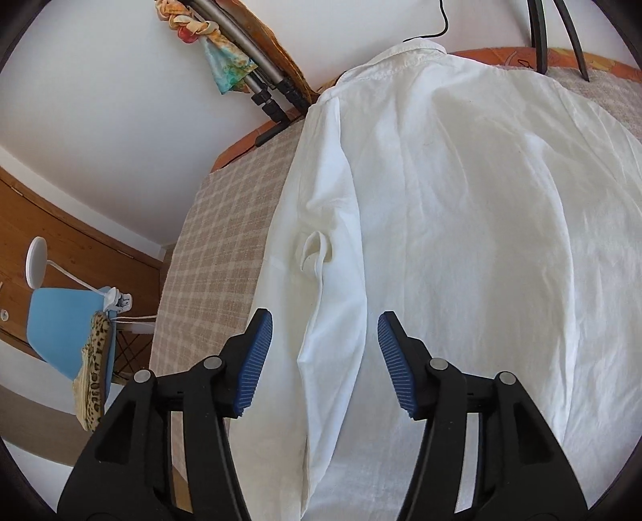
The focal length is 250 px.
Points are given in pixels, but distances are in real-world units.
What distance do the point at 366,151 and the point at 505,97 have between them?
0.505 ft

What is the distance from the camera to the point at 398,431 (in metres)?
0.112

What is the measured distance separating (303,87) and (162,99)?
0.329m

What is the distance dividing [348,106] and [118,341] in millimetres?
958

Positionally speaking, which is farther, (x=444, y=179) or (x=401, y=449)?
(x=444, y=179)

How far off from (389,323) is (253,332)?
59 millimetres

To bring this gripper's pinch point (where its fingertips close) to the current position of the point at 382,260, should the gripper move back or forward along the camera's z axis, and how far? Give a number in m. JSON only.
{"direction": "forward", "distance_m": 0.039}

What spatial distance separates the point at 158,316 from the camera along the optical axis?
1.301 ft

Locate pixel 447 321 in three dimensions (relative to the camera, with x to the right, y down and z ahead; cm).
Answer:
(7.3, 4.0, 12.8)

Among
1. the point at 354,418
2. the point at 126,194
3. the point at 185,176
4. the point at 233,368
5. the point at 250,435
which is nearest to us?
the point at 233,368

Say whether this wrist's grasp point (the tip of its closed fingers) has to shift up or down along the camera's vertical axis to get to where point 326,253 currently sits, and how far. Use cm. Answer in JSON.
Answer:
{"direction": "up", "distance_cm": 3.6}

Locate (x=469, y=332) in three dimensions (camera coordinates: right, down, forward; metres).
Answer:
(0.083, 0.044, 0.117)

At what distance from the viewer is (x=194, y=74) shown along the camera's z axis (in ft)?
1.050

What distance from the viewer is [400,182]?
0.182 metres

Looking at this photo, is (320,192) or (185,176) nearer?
(320,192)

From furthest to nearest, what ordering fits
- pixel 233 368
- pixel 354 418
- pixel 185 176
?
pixel 185 176, pixel 354 418, pixel 233 368

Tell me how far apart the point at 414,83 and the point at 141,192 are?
3.264 feet

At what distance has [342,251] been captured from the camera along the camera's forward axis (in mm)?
169

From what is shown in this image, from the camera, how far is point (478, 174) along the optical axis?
148 millimetres

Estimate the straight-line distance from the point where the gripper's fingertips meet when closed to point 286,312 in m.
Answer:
0.059

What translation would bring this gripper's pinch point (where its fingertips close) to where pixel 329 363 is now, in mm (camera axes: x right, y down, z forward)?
(4, 34, 20)

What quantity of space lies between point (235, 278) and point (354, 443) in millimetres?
216

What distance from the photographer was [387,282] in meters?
0.161

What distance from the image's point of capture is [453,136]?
171 millimetres

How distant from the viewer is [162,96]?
361mm

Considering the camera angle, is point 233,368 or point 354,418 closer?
point 233,368

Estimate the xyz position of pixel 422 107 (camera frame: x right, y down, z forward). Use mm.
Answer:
(97, -141, 194)
